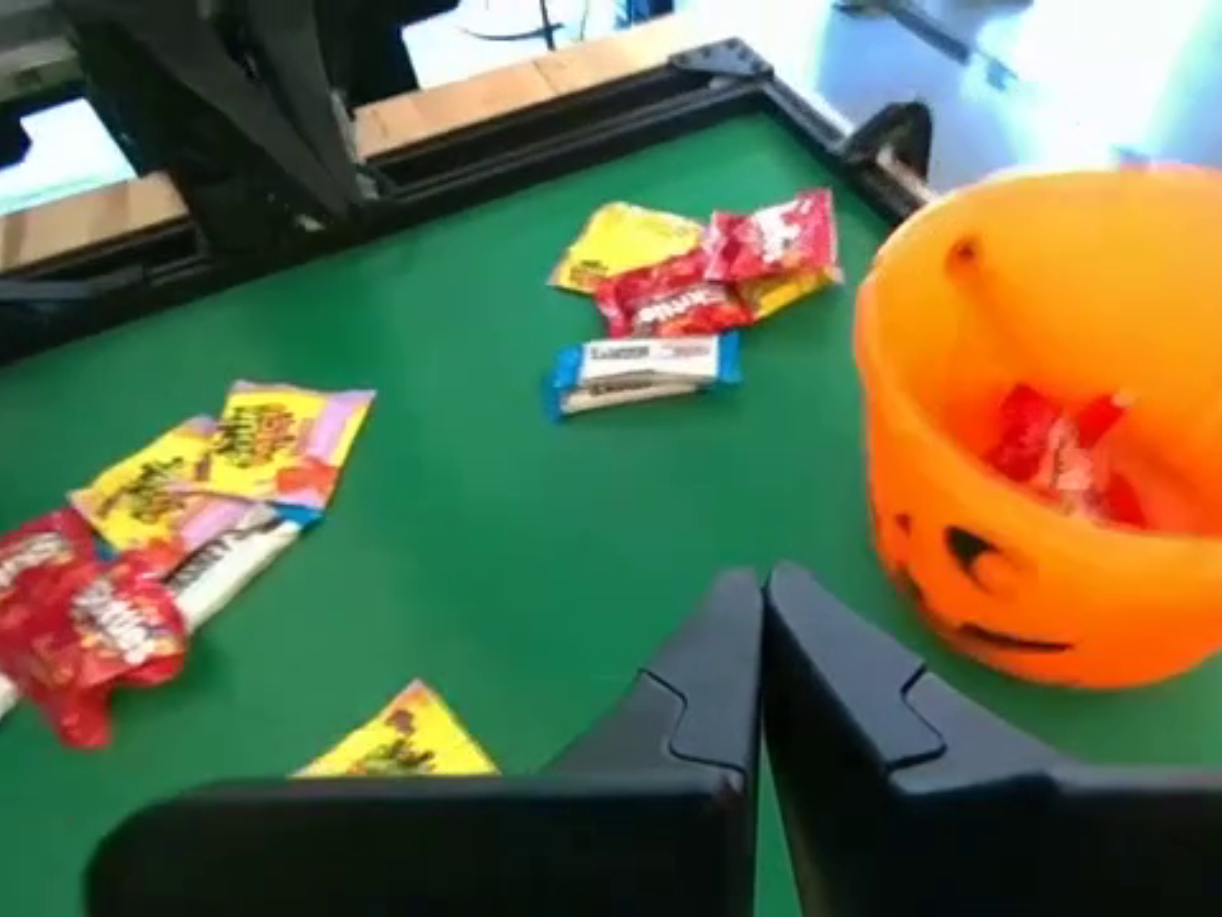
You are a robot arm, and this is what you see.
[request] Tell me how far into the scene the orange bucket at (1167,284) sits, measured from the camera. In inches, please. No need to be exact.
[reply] 13 inches
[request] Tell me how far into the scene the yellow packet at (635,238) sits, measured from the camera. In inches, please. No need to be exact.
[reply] 20 inches
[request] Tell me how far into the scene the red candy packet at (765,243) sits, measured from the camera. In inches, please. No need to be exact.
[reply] 18 inches
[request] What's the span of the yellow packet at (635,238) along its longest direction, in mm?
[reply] 81 millimetres
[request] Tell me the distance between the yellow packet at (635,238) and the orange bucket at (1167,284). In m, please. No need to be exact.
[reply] 0.30 metres
